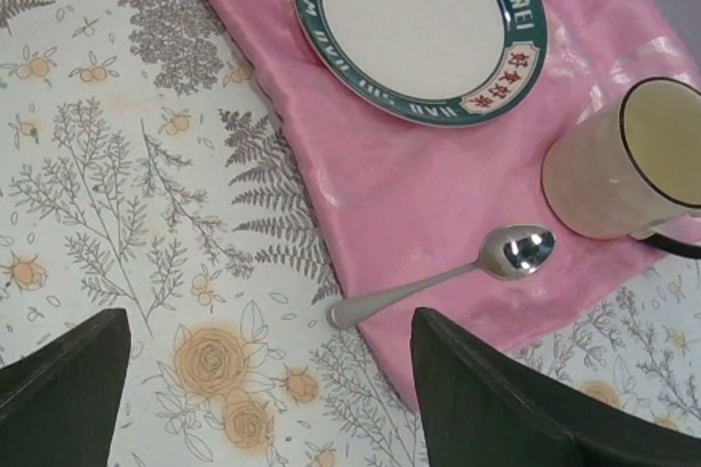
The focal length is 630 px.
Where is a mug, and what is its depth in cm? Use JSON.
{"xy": [652, 160], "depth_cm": 38.1}
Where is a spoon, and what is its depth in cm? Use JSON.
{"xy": [514, 251], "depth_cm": 42.0}
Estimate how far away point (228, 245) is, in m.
0.392
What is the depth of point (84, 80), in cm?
39.8
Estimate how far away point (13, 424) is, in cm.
8.5
